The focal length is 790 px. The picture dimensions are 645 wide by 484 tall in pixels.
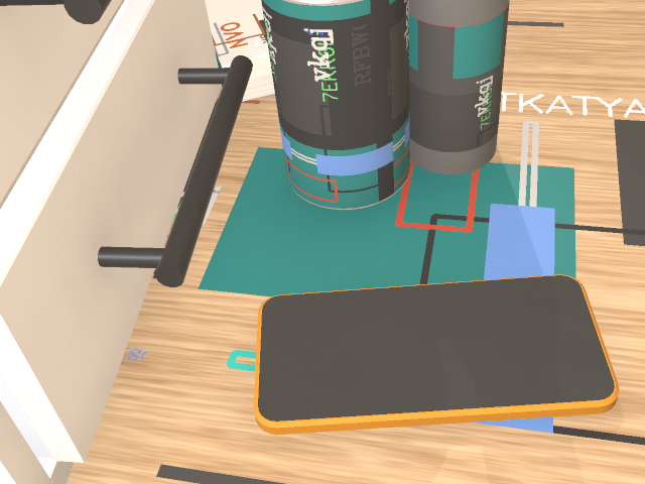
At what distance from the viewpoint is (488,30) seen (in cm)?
36.6

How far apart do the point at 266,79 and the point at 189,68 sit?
0.252ft

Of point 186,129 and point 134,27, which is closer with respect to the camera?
point 134,27

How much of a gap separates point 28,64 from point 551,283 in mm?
231

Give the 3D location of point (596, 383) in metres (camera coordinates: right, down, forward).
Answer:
(0.108, 0.056, 0.312)

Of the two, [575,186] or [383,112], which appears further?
[575,186]

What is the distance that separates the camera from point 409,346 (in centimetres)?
33.3

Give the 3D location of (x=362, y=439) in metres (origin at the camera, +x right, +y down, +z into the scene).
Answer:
(0.016, 0.078, 0.313)

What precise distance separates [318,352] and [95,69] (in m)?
0.148

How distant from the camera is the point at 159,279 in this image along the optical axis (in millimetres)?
299

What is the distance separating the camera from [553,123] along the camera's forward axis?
17.57 inches

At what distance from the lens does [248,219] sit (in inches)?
16.15

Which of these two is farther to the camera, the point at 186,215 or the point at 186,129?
the point at 186,129

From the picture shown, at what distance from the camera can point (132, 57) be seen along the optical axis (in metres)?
0.335

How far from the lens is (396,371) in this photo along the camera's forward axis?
12.77 inches

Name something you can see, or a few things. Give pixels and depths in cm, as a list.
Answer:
- phone [429, 356]: 32.8 cm

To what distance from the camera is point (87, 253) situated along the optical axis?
296 mm

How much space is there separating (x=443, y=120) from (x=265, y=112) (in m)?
0.125
